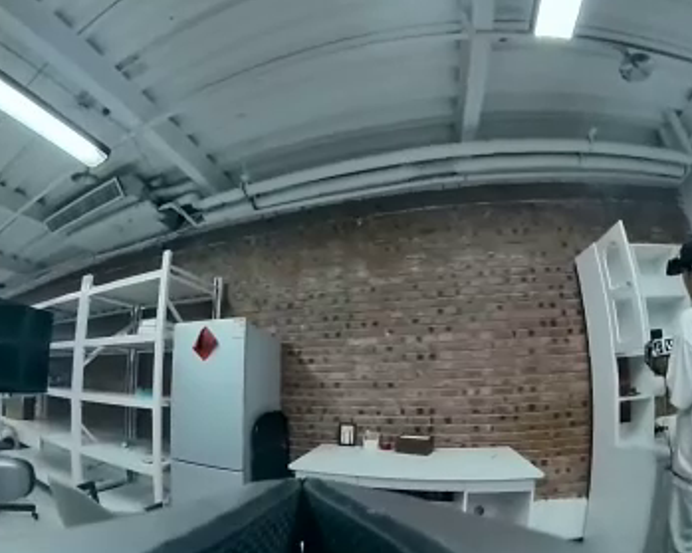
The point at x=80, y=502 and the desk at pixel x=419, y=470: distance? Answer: 1.44 m
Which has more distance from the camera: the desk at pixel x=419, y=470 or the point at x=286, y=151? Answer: the point at x=286, y=151
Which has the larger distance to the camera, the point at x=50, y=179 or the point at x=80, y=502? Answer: the point at x=50, y=179
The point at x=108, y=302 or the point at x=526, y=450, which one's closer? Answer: the point at x=526, y=450
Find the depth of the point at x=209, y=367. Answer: 1.45 m
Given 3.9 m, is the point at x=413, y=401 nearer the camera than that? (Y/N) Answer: Y
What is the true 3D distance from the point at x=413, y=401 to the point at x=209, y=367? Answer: 1.25 m
